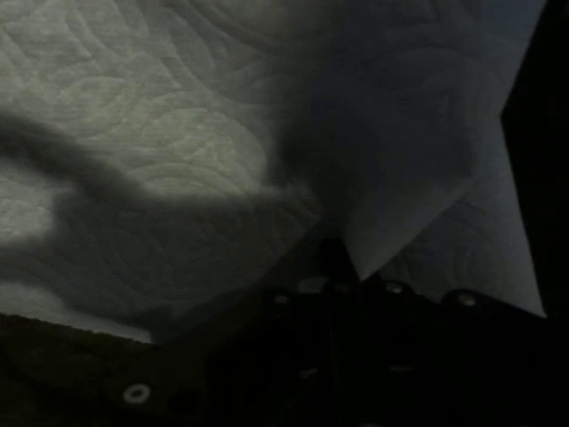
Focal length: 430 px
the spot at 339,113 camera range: 14.0 cm
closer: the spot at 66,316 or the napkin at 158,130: The napkin at 158,130
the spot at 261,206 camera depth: 15.3 cm
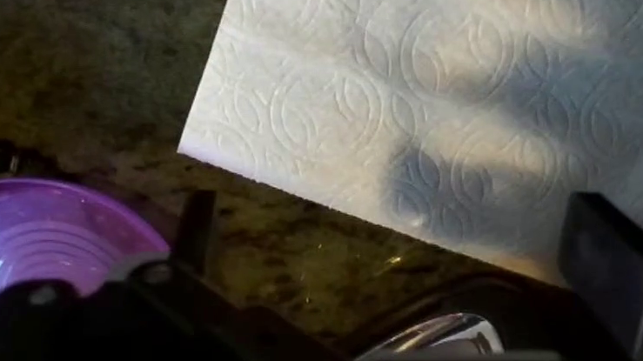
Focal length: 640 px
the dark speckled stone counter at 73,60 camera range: 33.7 cm
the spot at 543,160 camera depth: 36.6 cm
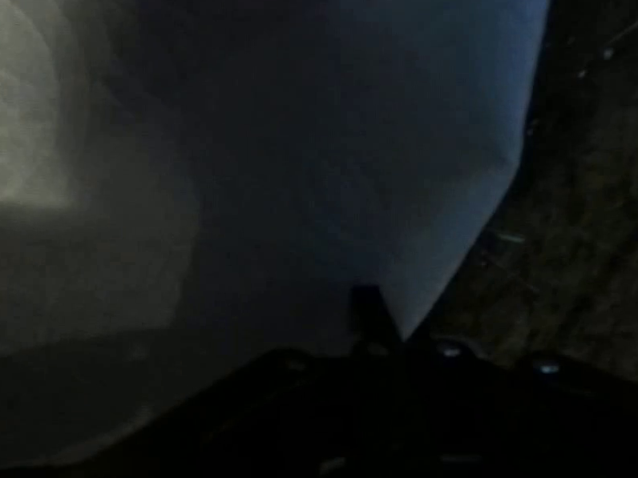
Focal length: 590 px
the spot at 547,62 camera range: 17.7 cm
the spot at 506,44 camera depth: 16.5 cm
